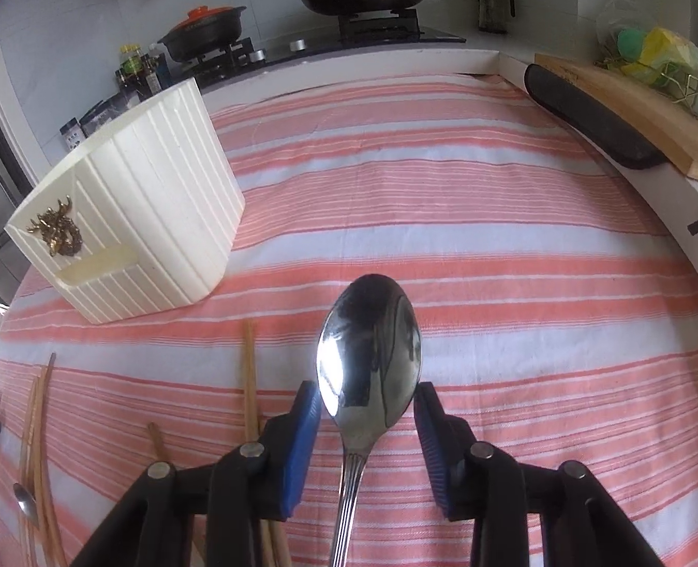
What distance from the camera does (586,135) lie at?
0.242 metres

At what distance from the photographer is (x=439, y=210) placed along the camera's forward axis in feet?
0.688

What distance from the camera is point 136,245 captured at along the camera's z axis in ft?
0.507

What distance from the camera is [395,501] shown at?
10.8 centimetres

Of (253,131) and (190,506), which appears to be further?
(253,131)

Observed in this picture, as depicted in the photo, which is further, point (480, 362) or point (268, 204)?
point (268, 204)

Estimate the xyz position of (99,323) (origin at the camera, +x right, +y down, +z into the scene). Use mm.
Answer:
(-215, 29, 209)

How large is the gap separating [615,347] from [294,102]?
0.514m

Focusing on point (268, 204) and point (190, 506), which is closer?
point (190, 506)

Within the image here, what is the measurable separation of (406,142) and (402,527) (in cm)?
29.7

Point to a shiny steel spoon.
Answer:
(370, 343)

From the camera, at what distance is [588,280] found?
0.155 meters

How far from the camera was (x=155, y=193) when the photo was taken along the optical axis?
5.75 inches

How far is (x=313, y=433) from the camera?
9.7 centimetres

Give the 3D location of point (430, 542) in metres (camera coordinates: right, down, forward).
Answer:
(0.032, 0.104, 0.094)

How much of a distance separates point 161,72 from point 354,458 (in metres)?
1.242

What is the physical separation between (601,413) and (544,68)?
1.389ft

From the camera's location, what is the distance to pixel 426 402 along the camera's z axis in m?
0.100
